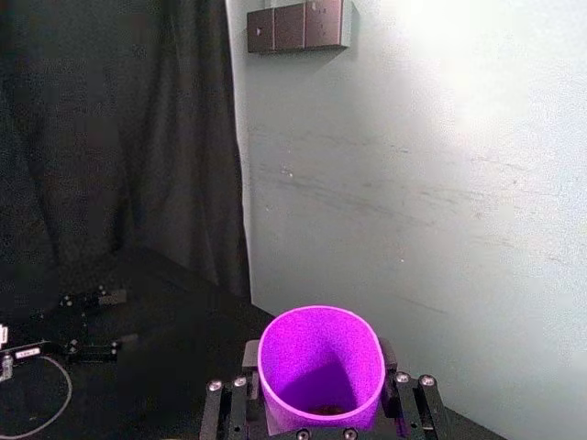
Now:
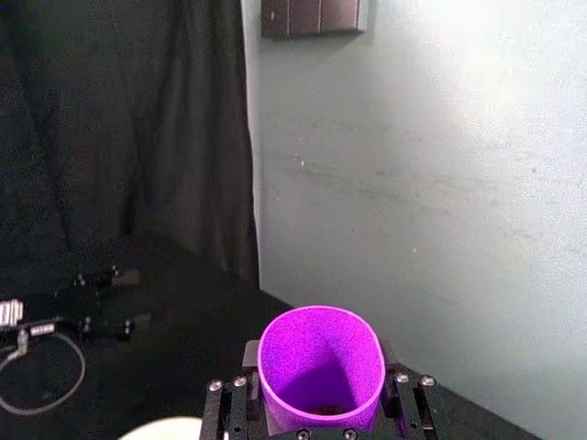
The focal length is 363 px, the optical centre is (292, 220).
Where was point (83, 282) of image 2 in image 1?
[69, 303]
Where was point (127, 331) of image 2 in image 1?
[113, 352]
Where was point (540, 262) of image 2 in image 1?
[526, 272]
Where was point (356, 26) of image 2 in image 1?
[339, 42]
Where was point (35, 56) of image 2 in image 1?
[20, 74]
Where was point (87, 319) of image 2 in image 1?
[73, 341]
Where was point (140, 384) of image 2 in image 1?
[126, 406]
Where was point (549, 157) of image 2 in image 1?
[531, 169]
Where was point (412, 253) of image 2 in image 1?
[401, 264]
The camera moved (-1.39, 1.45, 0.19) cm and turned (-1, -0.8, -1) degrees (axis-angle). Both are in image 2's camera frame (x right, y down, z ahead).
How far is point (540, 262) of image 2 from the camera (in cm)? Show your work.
In image 1: (526, 272)
Lens distortion: small
Without the rotation = (526, 272) rotated by (1, 0.8, 1) degrees = (532, 270)
Shift in x = 532 - 540 = -8 px, too small to triangulate
Depth: about 61.7 cm
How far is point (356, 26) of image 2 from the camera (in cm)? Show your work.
In image 1: (339, 42)
Lens distortion: small
Without the rotation = (339, 42) rotated by (1, 0.8, 1) degrees = (348, 35)
Shift in y = 35 - 26 = 9 px, too small to triangulate
Depth: about 70.0 cm
